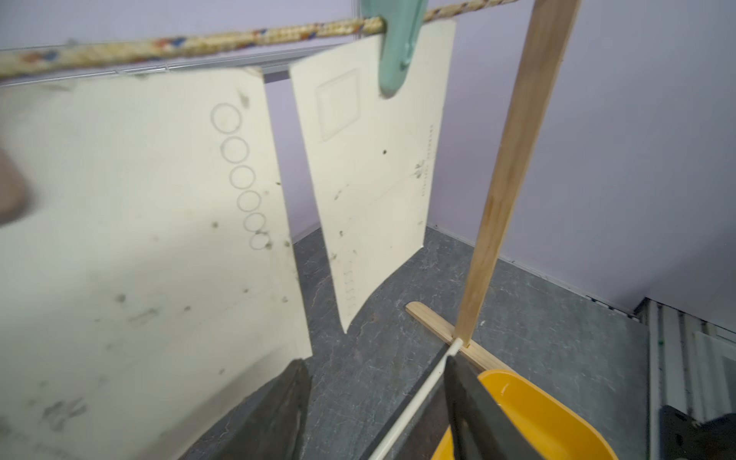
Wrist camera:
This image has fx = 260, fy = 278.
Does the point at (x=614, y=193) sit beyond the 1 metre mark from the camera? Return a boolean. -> false
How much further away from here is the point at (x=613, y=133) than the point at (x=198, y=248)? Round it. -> about 0.35 metres
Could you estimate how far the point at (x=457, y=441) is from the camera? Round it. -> about 0.07 metres
